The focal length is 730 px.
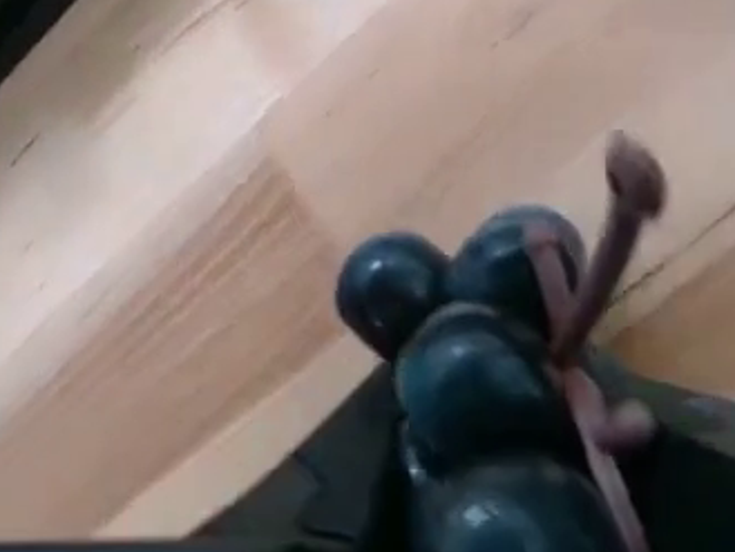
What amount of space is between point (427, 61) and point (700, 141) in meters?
0.049

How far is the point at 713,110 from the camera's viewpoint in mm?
106

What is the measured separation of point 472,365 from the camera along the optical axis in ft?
0.251

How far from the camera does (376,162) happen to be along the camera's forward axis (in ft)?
0.432

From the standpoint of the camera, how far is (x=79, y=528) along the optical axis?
158 mm

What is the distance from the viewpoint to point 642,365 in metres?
0.108

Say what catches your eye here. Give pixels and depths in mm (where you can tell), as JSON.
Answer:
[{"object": "dark grapes", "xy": [459, 365], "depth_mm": 77}, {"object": "brown stem", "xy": [615, 246]}]

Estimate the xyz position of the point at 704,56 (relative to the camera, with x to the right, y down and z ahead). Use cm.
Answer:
(5.2, -3.3, 10.7)

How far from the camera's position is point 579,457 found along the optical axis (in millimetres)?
76

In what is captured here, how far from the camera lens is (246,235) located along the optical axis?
143 millimetres

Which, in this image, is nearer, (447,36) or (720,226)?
(720,226)

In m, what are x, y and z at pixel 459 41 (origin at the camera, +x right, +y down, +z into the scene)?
(0.016, -0.041, 0.126)

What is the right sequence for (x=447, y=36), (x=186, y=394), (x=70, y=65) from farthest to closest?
(x=70, y=65)
(x=186, y=394)
(x=447, y=36)

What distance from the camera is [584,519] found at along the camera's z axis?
67 millimetres

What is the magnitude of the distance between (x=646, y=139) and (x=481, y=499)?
67 millimetres

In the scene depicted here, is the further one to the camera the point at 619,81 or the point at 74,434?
the point at 74,434

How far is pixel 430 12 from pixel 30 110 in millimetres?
102

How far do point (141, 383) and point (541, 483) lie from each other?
0.106 m
